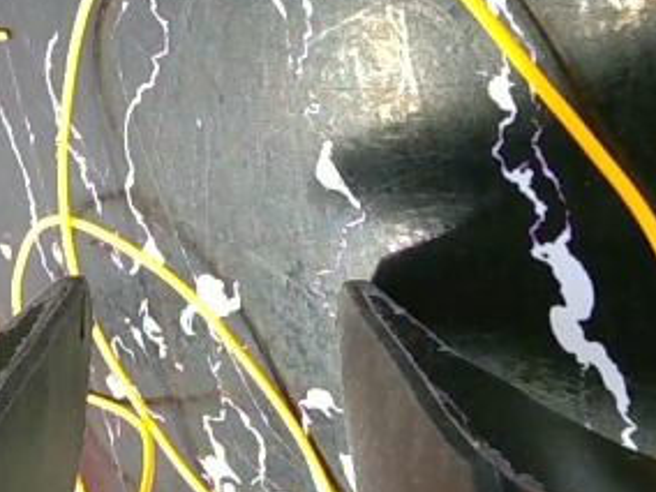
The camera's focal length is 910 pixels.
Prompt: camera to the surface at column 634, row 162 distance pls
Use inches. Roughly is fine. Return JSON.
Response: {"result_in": 4}

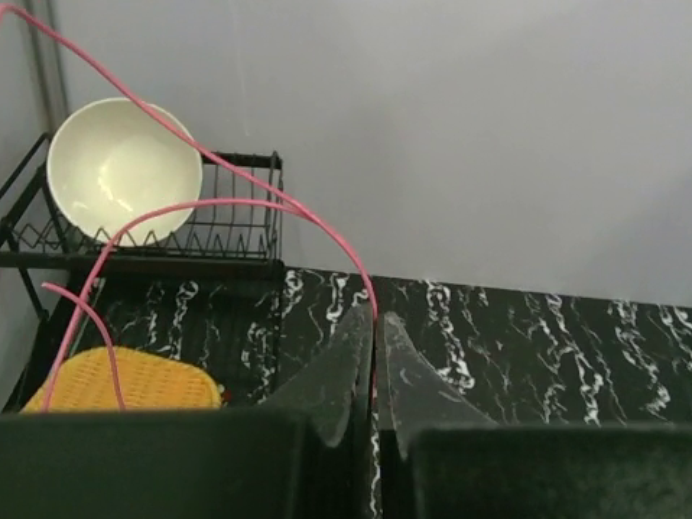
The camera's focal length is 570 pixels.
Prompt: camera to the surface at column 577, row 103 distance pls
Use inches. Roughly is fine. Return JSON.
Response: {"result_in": 29}

